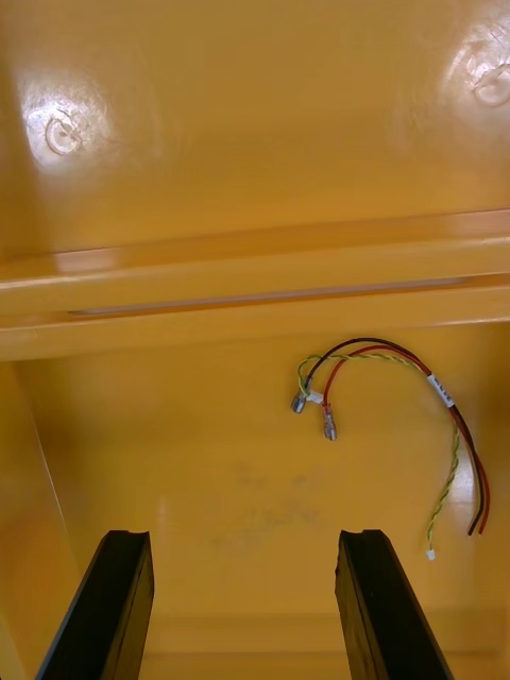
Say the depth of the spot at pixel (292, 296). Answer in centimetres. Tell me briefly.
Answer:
The spot at pixel (292, 296) appears at a camera distance of 17 cm.
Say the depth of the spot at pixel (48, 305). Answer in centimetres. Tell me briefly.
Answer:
The spot at pixel (48, 305) appears at a camera distance of 17 cm.
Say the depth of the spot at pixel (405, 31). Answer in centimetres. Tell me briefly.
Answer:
The spot at pixel (405, 31) appears at a camera distance of 19 cm.
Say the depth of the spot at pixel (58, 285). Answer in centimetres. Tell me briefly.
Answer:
The spot at pixel (58, 285) appears at a camera distance of 17 cm.
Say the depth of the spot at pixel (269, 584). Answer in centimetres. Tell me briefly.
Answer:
The spot at pixel (269, 584) appears at a camera distance of 29 cm.
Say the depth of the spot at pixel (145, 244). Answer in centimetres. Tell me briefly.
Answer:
The spot at pixel (145, 244) appears at a camera distance of 22 cm.
